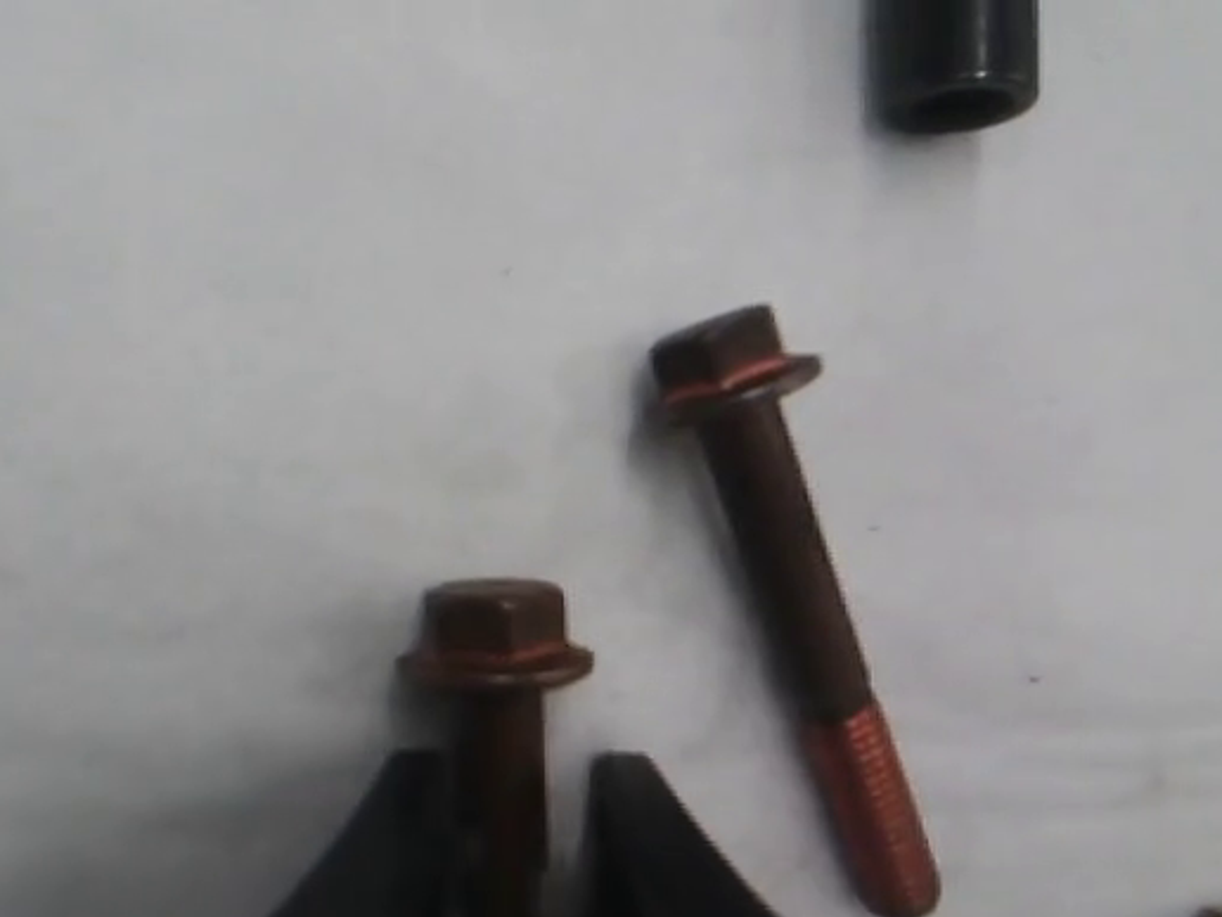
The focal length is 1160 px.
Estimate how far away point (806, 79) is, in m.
0.143
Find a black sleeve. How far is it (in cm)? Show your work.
Position in the image: (950, 60)
Edges: (865, 68), (1038, 68)
Apparent size = 1038 - 865 = 173 px
Physical size ≈ 2.0 cm
Distance = focal length * physical size / apparent size = 1160 * 2.0 / 173 = 13.4 cm
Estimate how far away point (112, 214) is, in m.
0.117
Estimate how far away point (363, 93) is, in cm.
12.6
